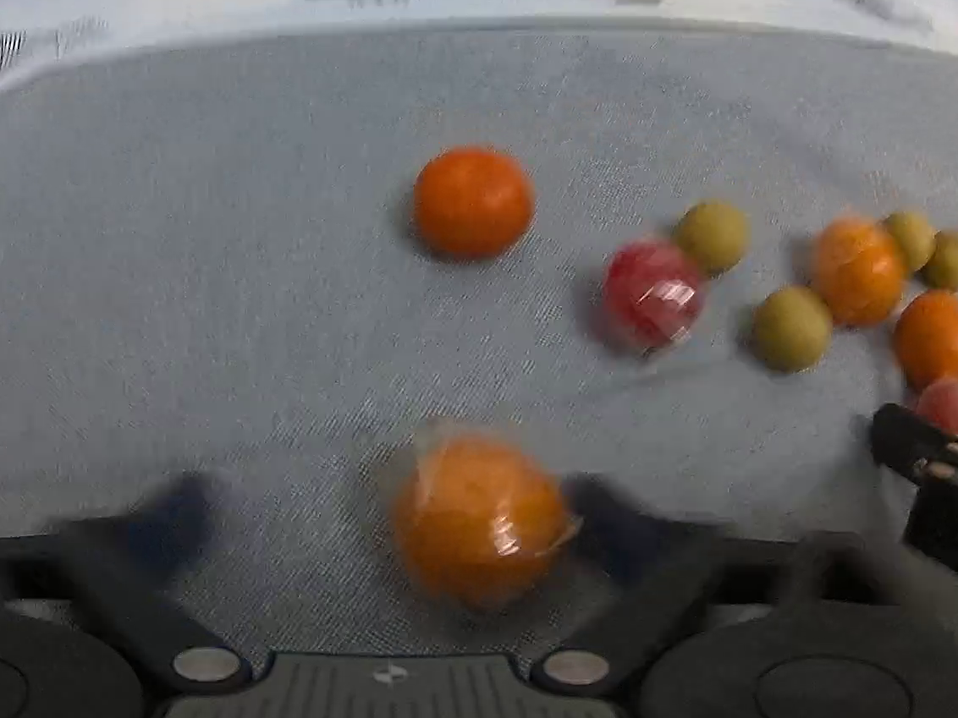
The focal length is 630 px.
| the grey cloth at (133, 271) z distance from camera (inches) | 8 |
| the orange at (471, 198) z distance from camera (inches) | 7 |
